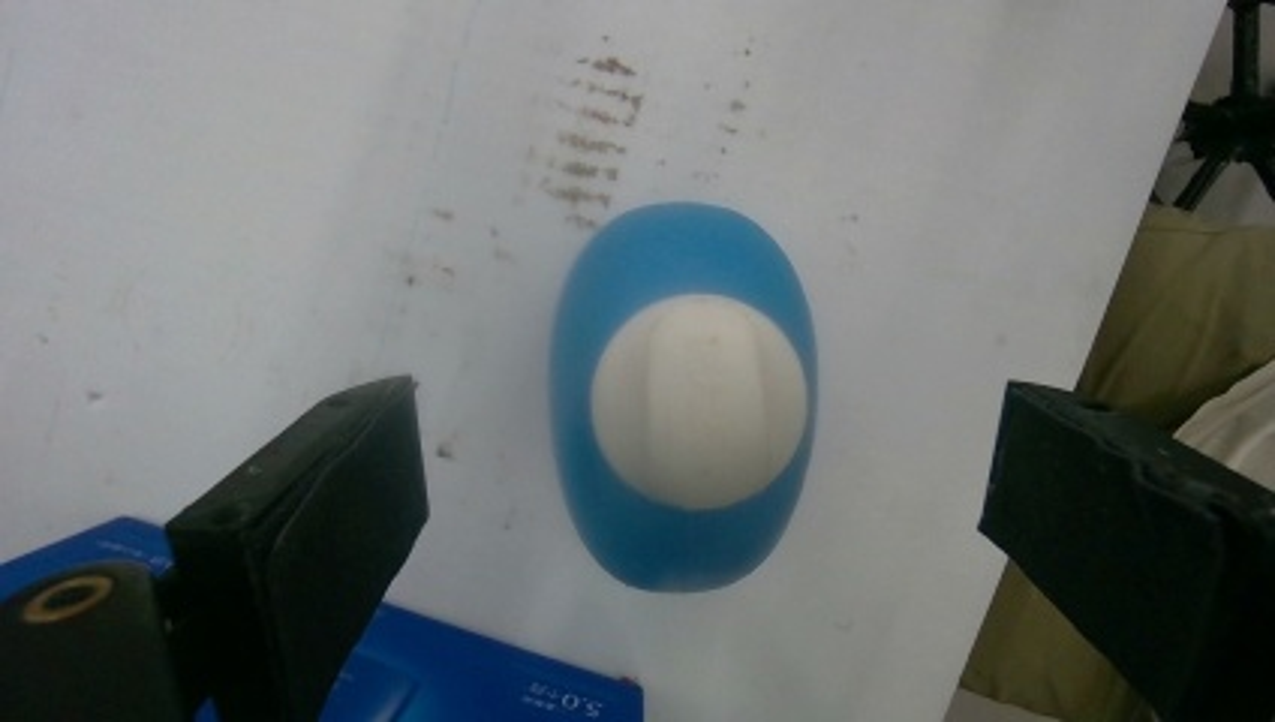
> Quick check: width of the white cap at pixel (699, 398), in m? Tell me briefly.
Looks like 0.032 m.
> Work out how far the white cap at pixel (699, 398) is from the camera's viewpoint. Report lengths in m. Tell me briefly.
Maybe 0.090 m.
